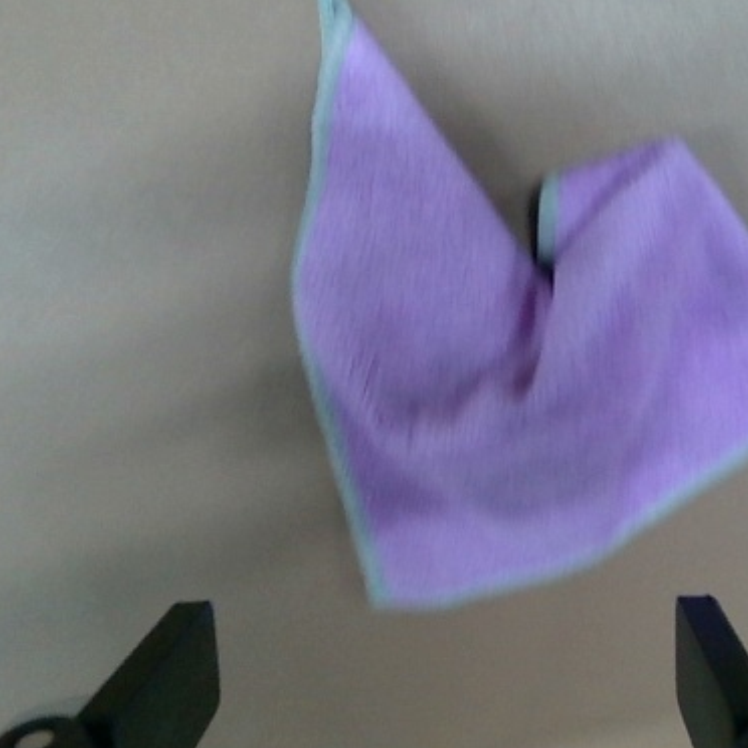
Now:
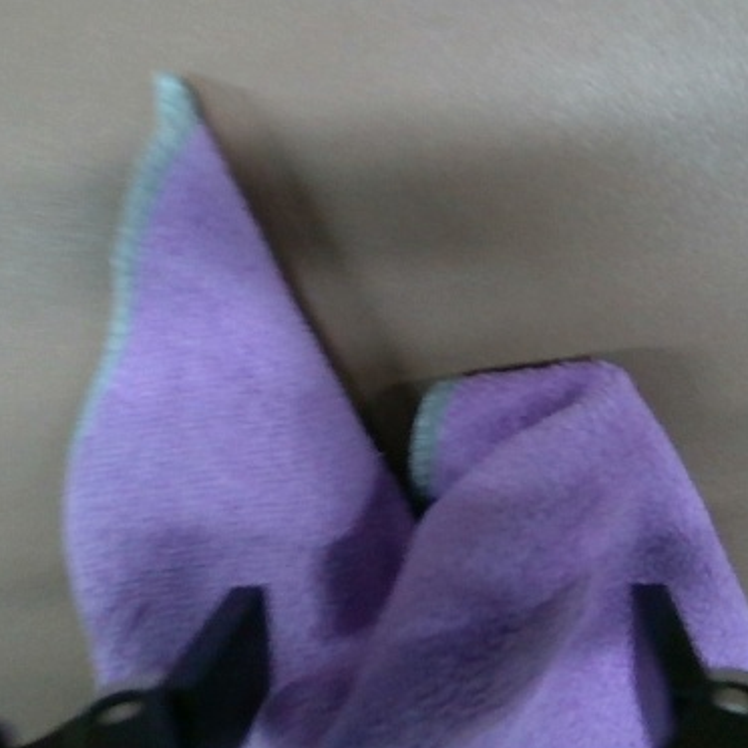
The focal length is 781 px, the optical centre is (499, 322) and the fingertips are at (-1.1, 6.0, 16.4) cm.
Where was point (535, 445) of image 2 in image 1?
[628, 201]
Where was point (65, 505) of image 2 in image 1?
[302, 307]
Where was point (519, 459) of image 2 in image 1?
[618, 212]
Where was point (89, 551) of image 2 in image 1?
[326, 335]
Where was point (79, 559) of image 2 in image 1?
[321, 340]
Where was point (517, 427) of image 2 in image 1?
[611, 192]
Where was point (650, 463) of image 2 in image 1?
[708, 206]
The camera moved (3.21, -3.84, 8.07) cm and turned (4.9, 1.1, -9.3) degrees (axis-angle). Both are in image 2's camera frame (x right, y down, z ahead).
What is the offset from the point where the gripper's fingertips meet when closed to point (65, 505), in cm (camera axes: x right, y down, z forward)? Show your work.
Same point in image 1: (302, 307)
Lens distortion: small
With the camera's turn undone = (302, 307) rotated by (-4.9, -1.1, 9.3) degrees = (286, 341)
Shift in x = 286 - 65 = 221 px
Pixels from centre = 286 - 499 = -213 px
Depth = (focal length * move right - pixels from centre * move ahead) / shift = (781 * 3.21 - (-213) * 8.07) / 221 = (2507.01 - (-1718.91)) / 221 = 4225.92 / 221 = 19.1 cm
Right of the camera = (x - centre x) * depth / focal length = (65 - 499) * 19.1 / 781 = -10.6 cm
Down from the camera = (y - centre y) * depth / focal length = (505 - 322) * 19.1 / 781 = 4.5 cm
Offset = (right, down, depth) - fingertips = (-10.6, 4.5, 19.1) - (-1.1, 6.0, 16.4) = (-9.5, -1.5, 2.7) cm
Is that point where the fingertips would close? no
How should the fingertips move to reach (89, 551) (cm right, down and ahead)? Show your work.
Same point in image 1: (326, 335)
Lens distortion: small
With the camera's turn undone = (326, 335) rotated by (-4.9, -1.1, 9.3) degrees = (304, 372)
Shift in x = 304 - 89 = 215 px
Pixels from centre = 304 - 499 = -195 px
Depth = (focal length * move right - pixels from centre * move ahead) / shift = (781 * 3.21 - (-195) * 8.07) / 215 = (2507.01 - (-1573.65)) / 215 = 4080.66 / 215 = 19.0 cm
Right of the camera = (x - centre x) * depth / focal length = (89 - 499) * 19.0 / 781 = -10.0 cm
Down from the camera = (y - centre y) * depth / focal length = (551 - 322) * 19.0 / 781 = 5.6 cm
Offset = (right, down, depth) - fingertips = (-10.0, 5.6, 19.0) - (-1.1, 6.0, 16.4) = (-8.9, -0.4, 2.6) cm
Is that point where the fingertips would close? no
